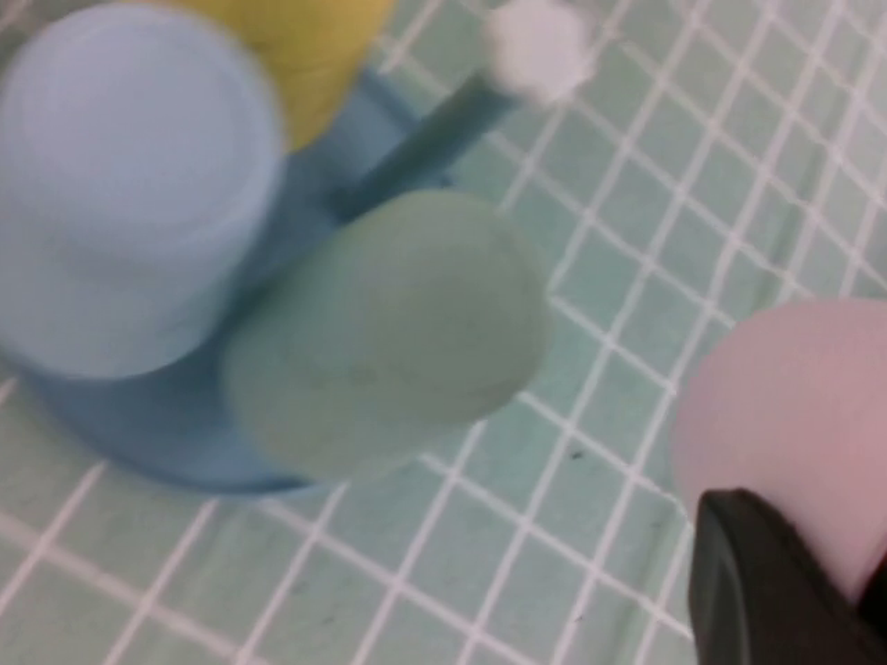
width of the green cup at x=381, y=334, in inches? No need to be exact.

2 inches

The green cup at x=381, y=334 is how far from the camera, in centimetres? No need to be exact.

19 centimetres

